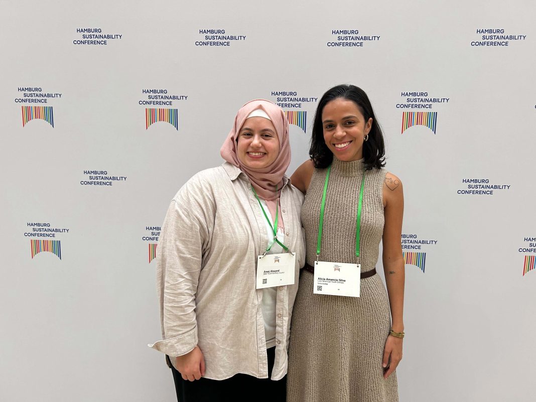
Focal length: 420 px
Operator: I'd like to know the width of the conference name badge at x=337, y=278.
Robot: 0.15 metres
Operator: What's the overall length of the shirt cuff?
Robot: 0.14 metres
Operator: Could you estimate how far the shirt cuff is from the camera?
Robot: 1.25 metres
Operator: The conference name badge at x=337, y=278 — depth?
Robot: 1.35 metres
